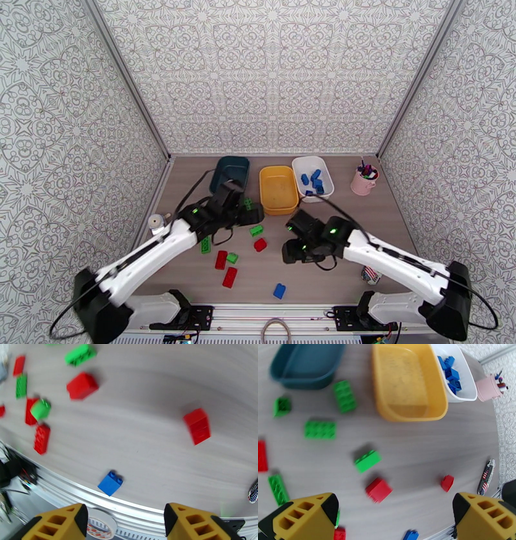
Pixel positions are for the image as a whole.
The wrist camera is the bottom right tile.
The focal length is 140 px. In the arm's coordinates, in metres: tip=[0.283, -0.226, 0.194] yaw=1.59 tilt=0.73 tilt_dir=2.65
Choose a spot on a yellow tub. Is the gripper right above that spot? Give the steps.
Yellow tub: at (413, 413)
Spot straight below the gripper: (354, 475)
Gap right in the picture ≈ 0.132 m
Gap up in the picture ≈ 0.142 m
Picture right, in the arm's axes = (cos(yaw), sin(yaw)) = (cos(1.59), sin(1.59)) = (-0.019, 1.000)
Picture up, in the arm's axes = (-sin(yaw), cos(yaw)) = (-1.000, -0.019)
Move = gap right × picture right + gap up × picture up = 0.132 × (-0.019, 1.000) + 0.142 × (-1.000, -0.019) = (-0.145, 0.129) m
Goal = tip + move = (0.283, -0.226) + (-0.145, 0.129) = (0.138, -0.097) m
Distance to move = √((-0.145)² + 0.129²) = 0.194 m
Lined up (within 0.02 m)? 0.194 ≥ 0.02, so no
